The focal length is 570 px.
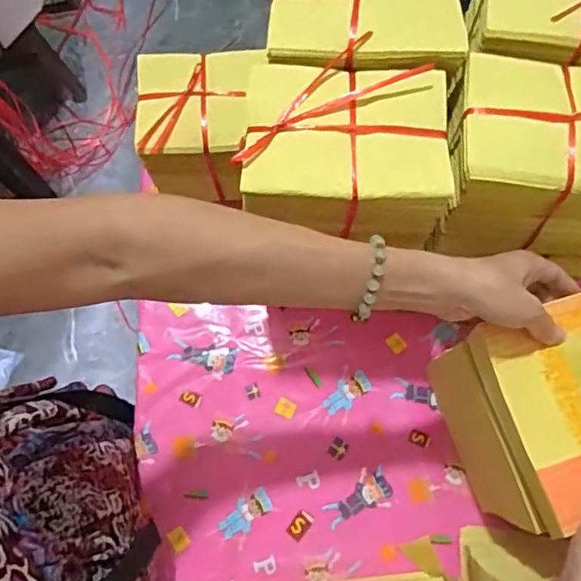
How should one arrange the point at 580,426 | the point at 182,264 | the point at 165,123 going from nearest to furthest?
the point at 182,264, the point at 580,426, the point at 165,123

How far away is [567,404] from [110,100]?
4.883 feet

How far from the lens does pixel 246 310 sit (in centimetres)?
67.8

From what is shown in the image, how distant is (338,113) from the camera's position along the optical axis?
1.459 ft

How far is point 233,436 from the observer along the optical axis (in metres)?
0.64

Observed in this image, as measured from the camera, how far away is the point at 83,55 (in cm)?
172.3

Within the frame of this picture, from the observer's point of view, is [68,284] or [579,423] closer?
[68,284]

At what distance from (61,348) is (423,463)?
1103 millimetres

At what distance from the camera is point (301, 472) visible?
0.63 meters

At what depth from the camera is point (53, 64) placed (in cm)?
153.8

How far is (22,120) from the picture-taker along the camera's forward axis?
4.064 ft

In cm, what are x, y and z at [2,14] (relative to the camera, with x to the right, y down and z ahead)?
(-62.7, -60.2, 122.7)

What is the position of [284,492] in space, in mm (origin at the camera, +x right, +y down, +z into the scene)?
(-6, 214, 623)

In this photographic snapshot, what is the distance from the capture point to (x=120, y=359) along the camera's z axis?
4.683 ft

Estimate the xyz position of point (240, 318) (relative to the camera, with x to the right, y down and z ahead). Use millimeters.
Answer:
(-58, 32, 675)

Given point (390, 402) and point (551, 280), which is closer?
point (551, 280)

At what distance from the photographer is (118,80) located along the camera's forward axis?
5.221 ft

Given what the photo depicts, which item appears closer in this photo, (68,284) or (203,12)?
(68,284)

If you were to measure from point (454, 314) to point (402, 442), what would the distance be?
0.26 m

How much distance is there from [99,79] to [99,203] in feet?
5.32

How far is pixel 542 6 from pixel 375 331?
0.37 m

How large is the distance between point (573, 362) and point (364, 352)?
0.830ft

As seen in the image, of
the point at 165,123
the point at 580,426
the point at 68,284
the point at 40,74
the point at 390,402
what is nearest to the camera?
the point at 68,284
